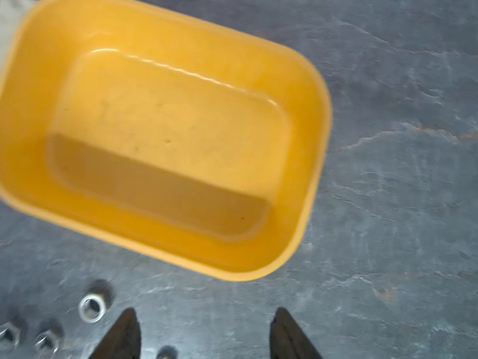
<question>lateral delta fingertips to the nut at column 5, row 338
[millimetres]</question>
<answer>Left by 183 mm</answer>
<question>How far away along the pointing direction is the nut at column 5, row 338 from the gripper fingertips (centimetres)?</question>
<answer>9.5 cm</answer>
